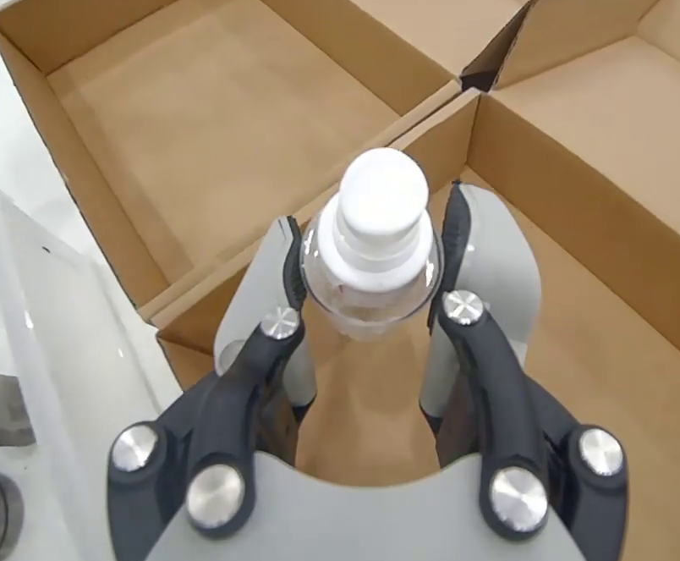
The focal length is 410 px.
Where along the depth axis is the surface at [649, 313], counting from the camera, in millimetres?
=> 210 millimetres
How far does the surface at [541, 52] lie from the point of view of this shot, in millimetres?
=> 208 millimetres
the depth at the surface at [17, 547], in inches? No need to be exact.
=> 10 inches
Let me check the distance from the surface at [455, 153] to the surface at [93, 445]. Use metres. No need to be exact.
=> 0.23 metres
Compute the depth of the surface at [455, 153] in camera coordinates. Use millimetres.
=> 239 millimetres
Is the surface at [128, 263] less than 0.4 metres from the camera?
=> Yes
